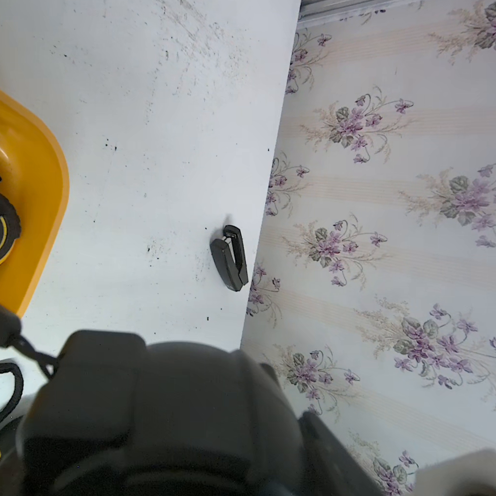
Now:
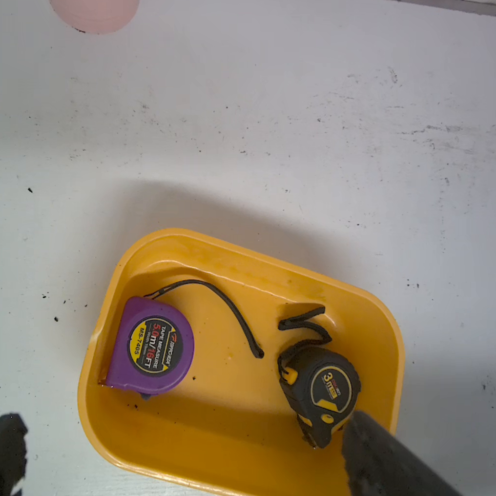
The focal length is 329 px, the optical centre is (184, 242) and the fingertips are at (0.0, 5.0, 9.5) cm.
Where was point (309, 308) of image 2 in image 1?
out of view
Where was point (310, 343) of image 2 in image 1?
out of view
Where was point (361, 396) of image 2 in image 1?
[19, 242]
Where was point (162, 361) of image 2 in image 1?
out of view
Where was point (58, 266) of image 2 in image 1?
out of view
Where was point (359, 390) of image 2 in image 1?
[17, 236]
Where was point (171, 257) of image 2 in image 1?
out of view
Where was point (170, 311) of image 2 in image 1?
out of view
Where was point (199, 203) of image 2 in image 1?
out of view
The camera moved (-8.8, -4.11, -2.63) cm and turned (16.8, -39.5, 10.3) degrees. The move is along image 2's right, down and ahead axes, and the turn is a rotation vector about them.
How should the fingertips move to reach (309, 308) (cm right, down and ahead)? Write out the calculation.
Same point in image 1: out of view, so can't triangulate
Depth ≈ 33.0 cm
Right of the camera ≈ 12.6 cm
Down from the camera ≈ 6.2 cm
From the fingertips = (right, down, depth) − fingertips = (12.6, 6.2, 33.0) − (0.0, 5.0, 9.5) = (12.6, 1.2, 23.5) cm
Is that point where the fingertips would close? no
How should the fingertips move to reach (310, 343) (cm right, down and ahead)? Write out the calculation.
Same point in image 1: out of view, so can't triangulate
Depth ≈ 31.9 cm
Right of the camera ≈ 12.2 cm
Down from the camera ≈ 9.2 cm
From the fingertips = (right, down, depth) − fingertips = (12.2, 9.2, 31.9) − (0.0, 5.0, 9.5) = (12.2, 4.2, 22.4) cm
Is that point where the fingertips would close? no
